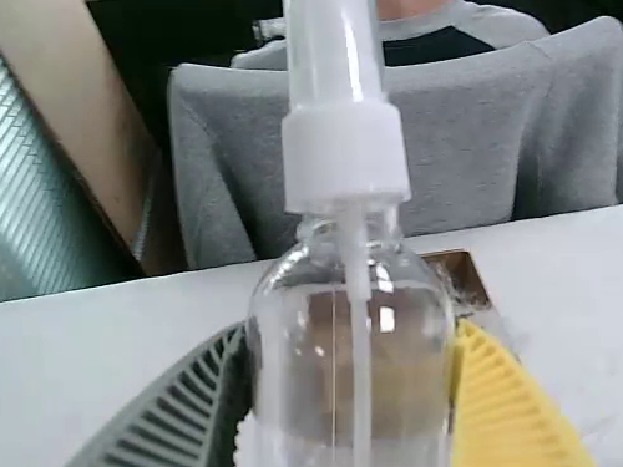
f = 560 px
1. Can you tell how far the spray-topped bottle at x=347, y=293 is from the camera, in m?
About 0.104 metres
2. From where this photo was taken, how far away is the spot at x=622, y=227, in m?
About 0.568 metres
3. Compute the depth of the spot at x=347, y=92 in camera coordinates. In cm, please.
About 10.5 centimetres
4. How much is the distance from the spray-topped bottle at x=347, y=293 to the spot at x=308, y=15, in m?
About 0.055 metres
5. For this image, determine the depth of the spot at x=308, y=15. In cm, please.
About 11.0 centimetres
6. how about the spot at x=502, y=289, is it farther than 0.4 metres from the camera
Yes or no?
Yes
